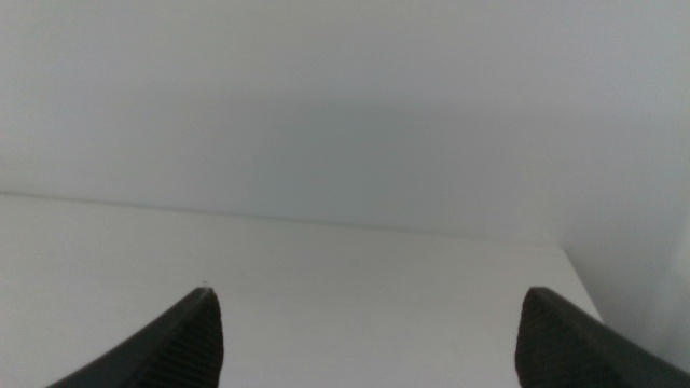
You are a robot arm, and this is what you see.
* **the surface at 619,171 distance from lens:** 23 in
* **the surface at 166,46 compared to the surface at 513,332, nearer:** the surface at 513,332
* **the surface at 557,98 depth (from camera):** 22 in
* **viewer distance to the surface at 143,217:** 26 in
* **the surface at 19,17 / the surface at 513,332 distance:** 26 in
* **distance camera to the surface at 19,17:** 24 in
* **the surface at 45,28 camera distance:** 24 in
